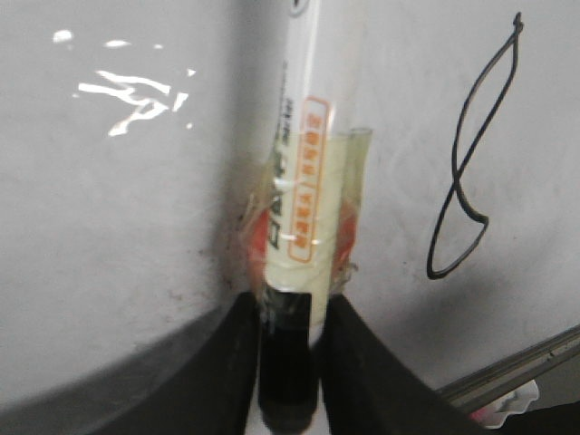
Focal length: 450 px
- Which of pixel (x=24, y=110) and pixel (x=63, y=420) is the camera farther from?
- pixel (x=24, y=110)
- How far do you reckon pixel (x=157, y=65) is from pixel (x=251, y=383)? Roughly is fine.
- 0.07 meters
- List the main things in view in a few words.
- Marker, twisted black loop, dark gripper tips
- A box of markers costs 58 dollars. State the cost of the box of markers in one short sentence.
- The box of markers costs 58 dollars.
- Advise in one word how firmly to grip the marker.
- Gently
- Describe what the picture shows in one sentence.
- A white marker with a black end is seen close up near dark gripper tips, above a pale surface with a twisted black loop on it.
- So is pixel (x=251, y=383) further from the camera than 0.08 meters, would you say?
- yep
